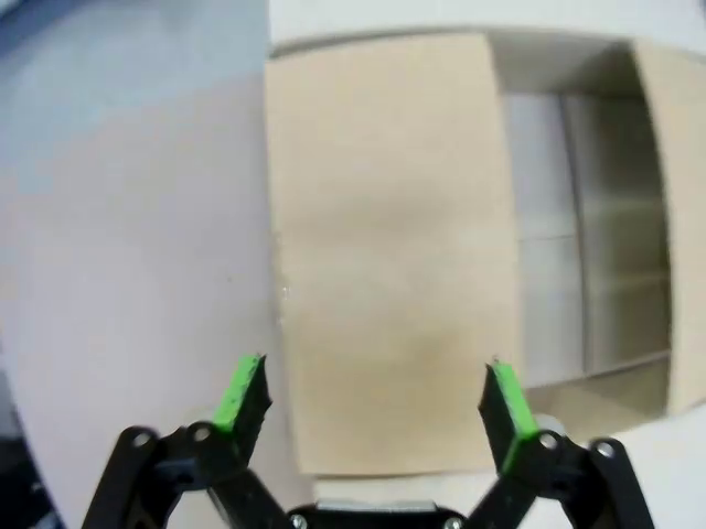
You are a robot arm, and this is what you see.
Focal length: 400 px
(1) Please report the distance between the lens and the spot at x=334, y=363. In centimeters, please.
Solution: 20.5 centimeters
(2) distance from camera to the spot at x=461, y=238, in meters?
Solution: 0.200 meters
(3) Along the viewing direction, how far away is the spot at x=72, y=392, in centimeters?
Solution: 32.7 centimeters
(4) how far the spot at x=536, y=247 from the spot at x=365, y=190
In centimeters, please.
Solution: 17.5 centimeters
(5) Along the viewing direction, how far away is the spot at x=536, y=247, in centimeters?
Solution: 30.0 centimeters
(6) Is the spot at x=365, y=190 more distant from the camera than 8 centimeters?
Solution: yes
